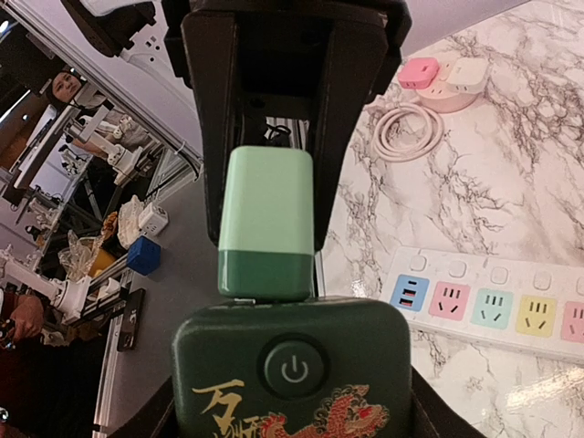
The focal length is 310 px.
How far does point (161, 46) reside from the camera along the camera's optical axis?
0.361 m

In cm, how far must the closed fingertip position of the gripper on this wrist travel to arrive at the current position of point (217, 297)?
42.3

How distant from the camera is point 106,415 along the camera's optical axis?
1.676 ft

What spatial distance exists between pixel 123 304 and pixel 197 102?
2.453 ft

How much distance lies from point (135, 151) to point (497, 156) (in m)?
1.365

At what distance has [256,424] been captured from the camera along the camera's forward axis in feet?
0.194

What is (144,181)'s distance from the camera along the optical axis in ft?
3.893

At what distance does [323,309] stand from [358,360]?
0.046 feet

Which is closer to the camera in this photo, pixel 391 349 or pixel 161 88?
pixel 391 349

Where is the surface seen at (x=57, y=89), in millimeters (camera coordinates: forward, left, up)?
(688, 646, 362)

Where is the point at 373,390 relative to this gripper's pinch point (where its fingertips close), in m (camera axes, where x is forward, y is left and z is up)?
(-0.032, -0.019, 0.013)

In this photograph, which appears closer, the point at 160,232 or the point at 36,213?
the point at 160,232

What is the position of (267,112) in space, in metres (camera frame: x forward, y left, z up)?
(0.147, 0.008, 0.050)

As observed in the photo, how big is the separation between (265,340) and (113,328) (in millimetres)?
786

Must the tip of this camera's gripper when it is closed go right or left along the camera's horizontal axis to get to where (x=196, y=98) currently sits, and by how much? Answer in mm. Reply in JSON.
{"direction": "left", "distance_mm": 29}

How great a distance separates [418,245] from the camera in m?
0.335

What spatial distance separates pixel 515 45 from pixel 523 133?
0.217m

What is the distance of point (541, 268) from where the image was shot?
210mm

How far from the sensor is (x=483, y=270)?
0.809ft

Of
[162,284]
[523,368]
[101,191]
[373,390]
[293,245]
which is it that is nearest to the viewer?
[373,390]

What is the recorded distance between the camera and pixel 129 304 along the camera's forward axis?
65.5 centimetres

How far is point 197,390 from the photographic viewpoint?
61mm

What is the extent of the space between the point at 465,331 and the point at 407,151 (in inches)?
10.45

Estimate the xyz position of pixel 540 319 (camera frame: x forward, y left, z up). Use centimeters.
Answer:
(19.1, -21.1, -8.5)

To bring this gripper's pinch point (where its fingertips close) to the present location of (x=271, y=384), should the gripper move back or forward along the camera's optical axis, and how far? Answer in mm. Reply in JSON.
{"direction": "back", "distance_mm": 34}

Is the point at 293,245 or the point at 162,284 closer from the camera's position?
the point at 293,245

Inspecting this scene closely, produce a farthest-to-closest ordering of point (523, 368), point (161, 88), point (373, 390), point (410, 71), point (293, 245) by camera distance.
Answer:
point (161, 88), point (410, 71), point (523, 368), point (293, 245), point (373, 390)
